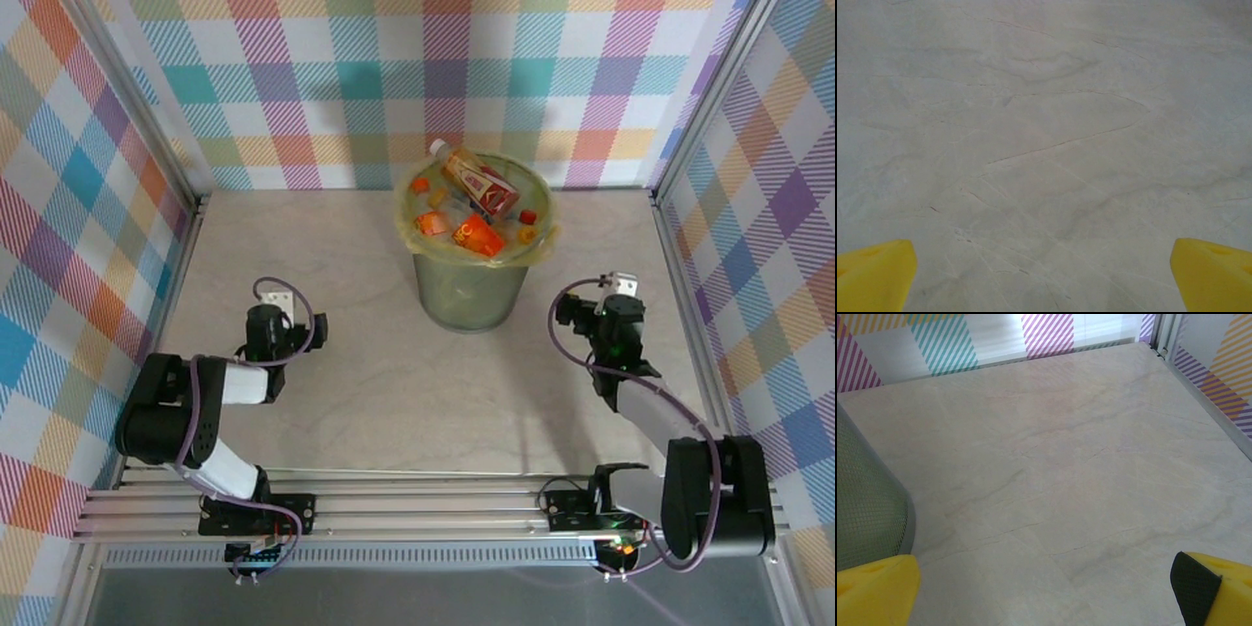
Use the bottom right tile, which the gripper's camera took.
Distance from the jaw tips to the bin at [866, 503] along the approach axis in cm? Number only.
9.4

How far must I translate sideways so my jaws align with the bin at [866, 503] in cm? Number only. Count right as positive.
-13.6

